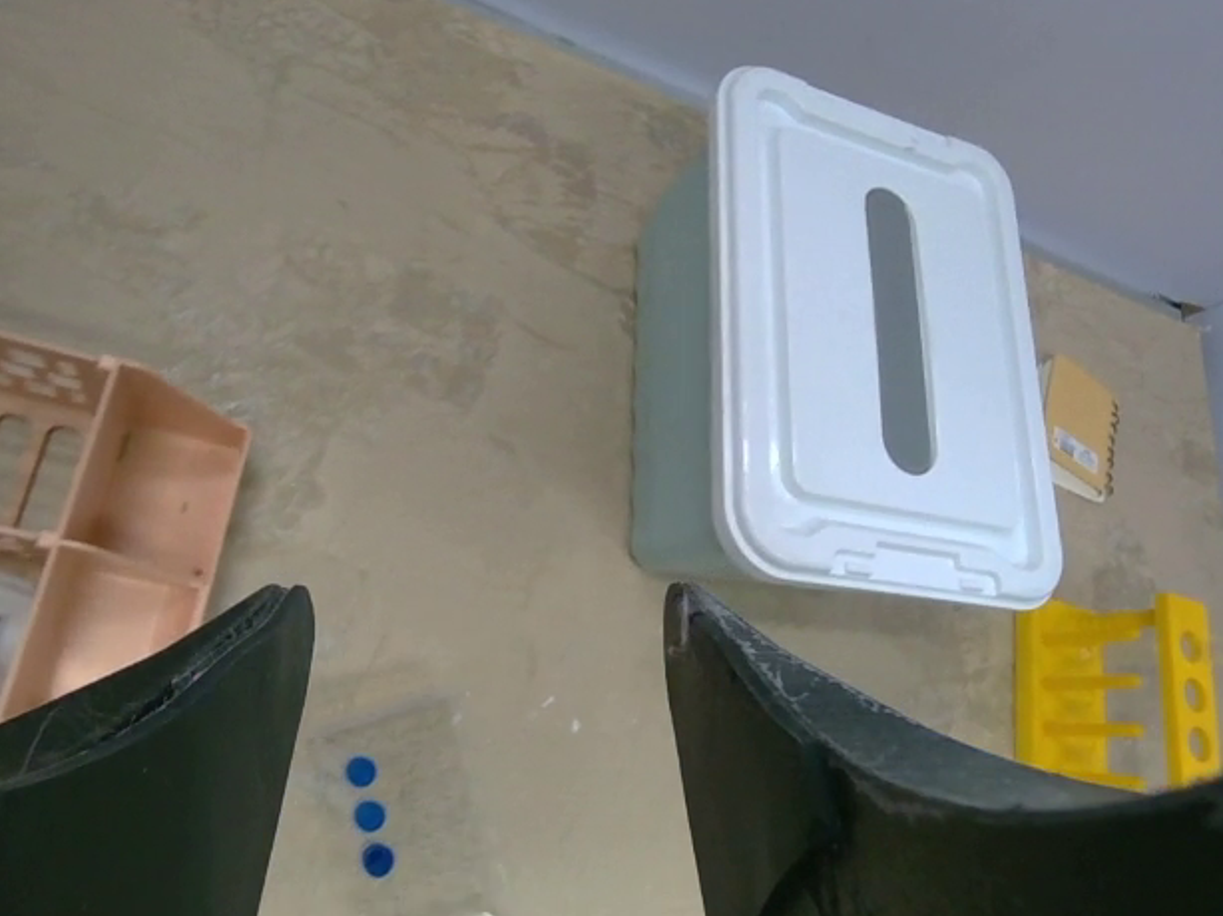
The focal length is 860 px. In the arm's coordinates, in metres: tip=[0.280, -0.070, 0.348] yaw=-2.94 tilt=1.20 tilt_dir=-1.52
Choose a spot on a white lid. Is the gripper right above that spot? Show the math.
White lid: at (867, 289)
Going straight down, the gripper lands at: (278, 703)
Gap right in the image ≈ 0.264 m
Gap up in the image ≈ 0.209 m
Image right, in the arm's axes = (cos(yaw), sin(yaw)) = (cos(-2.94), sin(-2.94)) = (-0.980, -0.200)
Image up, in the arm's axes = (-sin(yaw), cos(yaw)) = (0.200, -0.980)
Move = gap right · image right + gap up · image up = 0.264 · (-0.980, -0.200) + 0.209 · (0.200, -0.980) = (-0.217, -0.258) m
Goal = tip + move = (0.280, -0.070) + (-0.217, -0.258) = (0.063, -0.328) m
Distance to move = √((-0.217)² + (-0.258)²) = 0.337 m
Lined up (within 0.02 m)? 0.337 ≥ 0.02, so no
